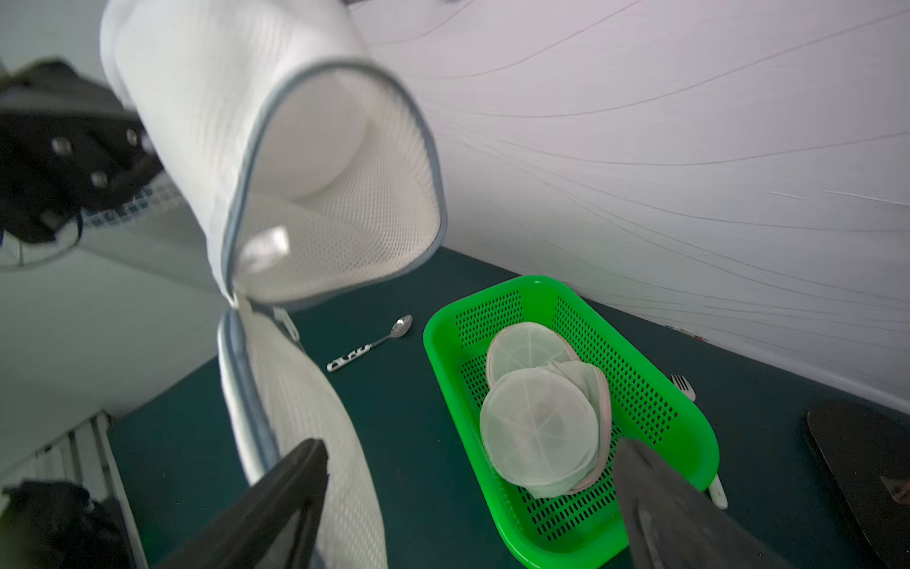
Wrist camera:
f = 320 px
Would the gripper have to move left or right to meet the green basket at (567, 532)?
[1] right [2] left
1
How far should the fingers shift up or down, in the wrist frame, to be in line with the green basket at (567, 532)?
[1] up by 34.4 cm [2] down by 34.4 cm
2
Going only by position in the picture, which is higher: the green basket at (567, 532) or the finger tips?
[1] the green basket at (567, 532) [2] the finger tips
2
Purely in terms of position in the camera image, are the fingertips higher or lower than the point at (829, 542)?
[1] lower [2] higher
2
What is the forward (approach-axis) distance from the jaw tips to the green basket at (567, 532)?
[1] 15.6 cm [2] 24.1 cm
1
